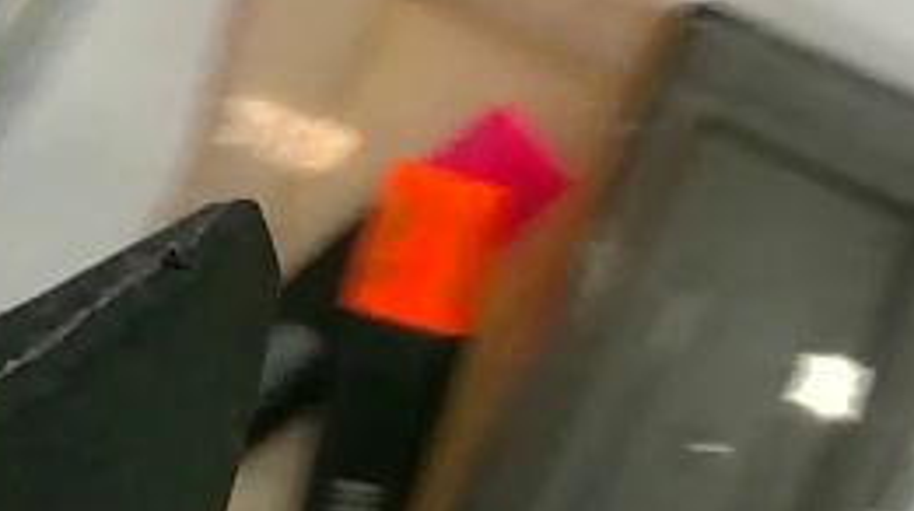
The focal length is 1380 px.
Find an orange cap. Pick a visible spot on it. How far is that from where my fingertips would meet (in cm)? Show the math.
Where the fingertips would meet: pixel (603, 241), depth ≈ 14.9 cm
Orange cap: pixel (418, 274), depth ≈ 29.5 cm
Forward = object depth - fingertip depth = 29.5 - 14.9 = 14.6 cm
Right of the fingertips ≈ -4.5 cm
Down from the fingertips ≈ 2.4 cm
Straight-line distance = sqrt(forward^2 + right^2 + down^2) = sqrt(14.6^2 + (-4.5)^2 + 2.4^2) = 15.5 cm
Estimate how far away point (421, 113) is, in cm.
32.8
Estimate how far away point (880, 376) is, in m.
0.316
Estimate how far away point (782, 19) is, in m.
0.336
